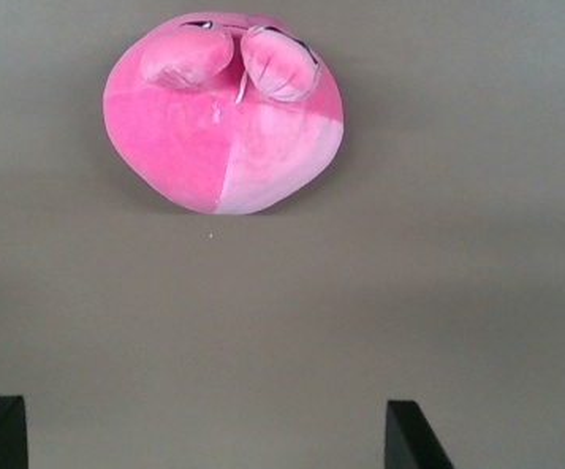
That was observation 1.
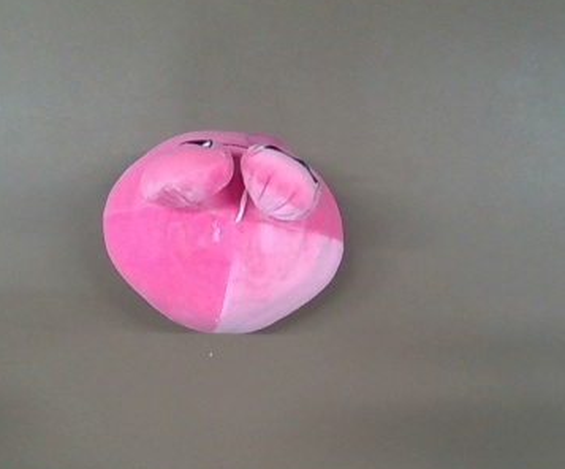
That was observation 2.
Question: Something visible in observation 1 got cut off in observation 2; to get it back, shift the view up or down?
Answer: down

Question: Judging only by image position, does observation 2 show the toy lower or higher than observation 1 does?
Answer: lower

